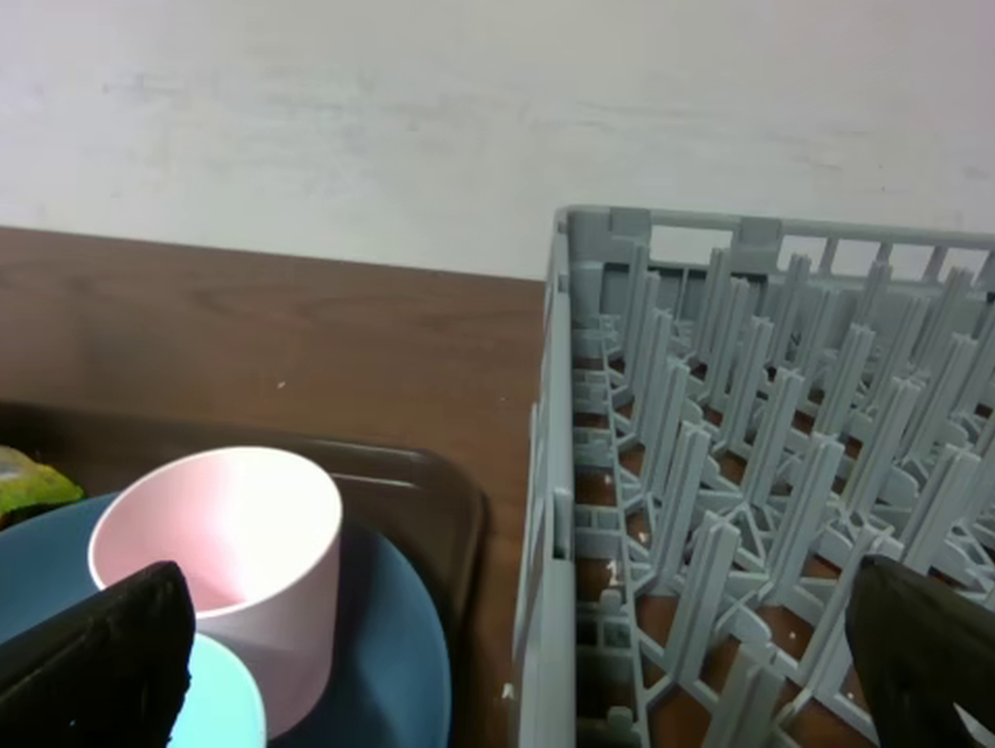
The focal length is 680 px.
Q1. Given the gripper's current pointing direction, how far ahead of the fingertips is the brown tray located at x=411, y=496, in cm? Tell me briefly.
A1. Estimated 22.4 centimeters.

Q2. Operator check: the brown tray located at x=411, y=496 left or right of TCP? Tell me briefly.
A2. Should be left.

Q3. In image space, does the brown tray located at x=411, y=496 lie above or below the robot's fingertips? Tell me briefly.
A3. The brown tray located at x=411, y=496 appears above the robot's fingertips in the photo.

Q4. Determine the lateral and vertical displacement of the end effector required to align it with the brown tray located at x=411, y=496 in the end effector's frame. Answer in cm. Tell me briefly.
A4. It's 5.0 centimeters left and 13.8 centimeters down.

